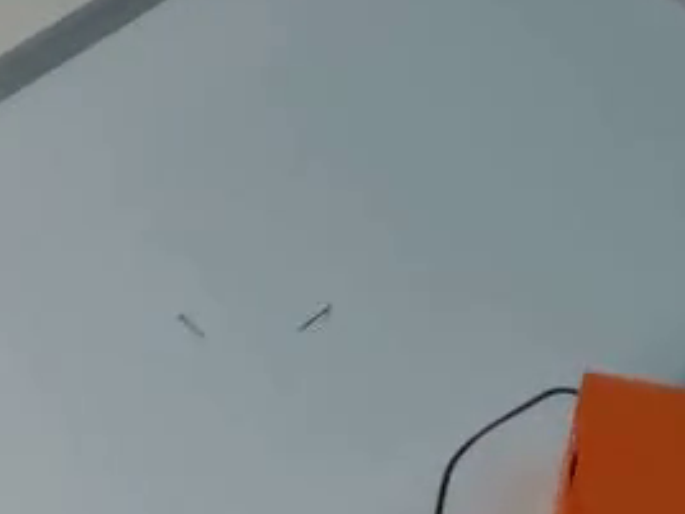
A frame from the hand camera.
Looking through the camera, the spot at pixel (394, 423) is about 18.6 in away.
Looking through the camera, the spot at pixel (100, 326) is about 19.6 in away.
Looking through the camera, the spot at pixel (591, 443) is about 16.0 in away.
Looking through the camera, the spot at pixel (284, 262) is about 20.1 in away.
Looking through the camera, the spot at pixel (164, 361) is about 19.2 in away.
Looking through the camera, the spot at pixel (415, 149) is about 21.2 in away.
